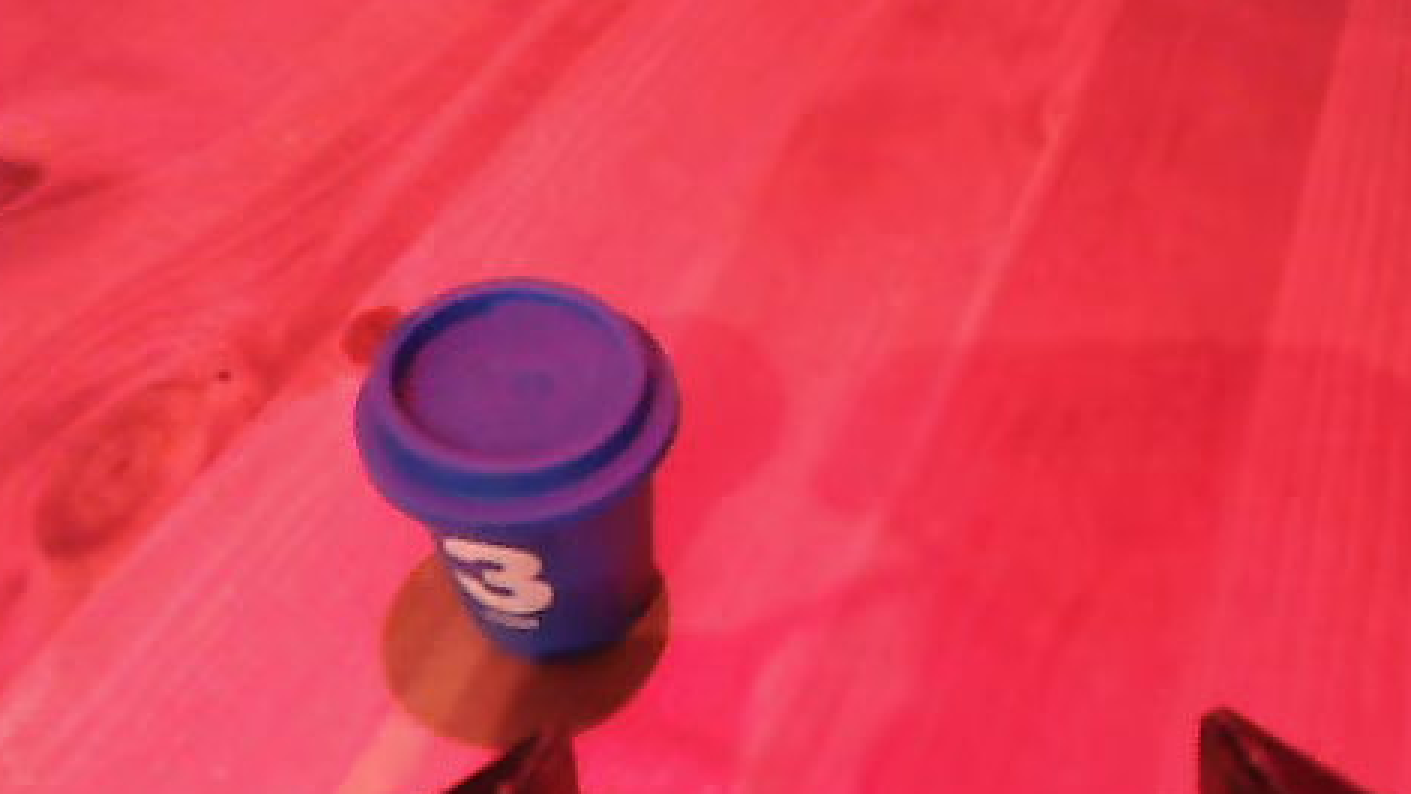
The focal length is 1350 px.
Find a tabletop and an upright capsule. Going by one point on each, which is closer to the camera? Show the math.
Tabletop: pixel (1058, 181), depth ≈ 24.8 cm
Upright capsule: pixel (522, 459), depth ≈ 14.5 cm
Comparison: 14.5 < 24.8
Closer: upright capsule
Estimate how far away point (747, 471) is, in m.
0.199
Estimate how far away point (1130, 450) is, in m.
0.203
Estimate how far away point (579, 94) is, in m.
0.265
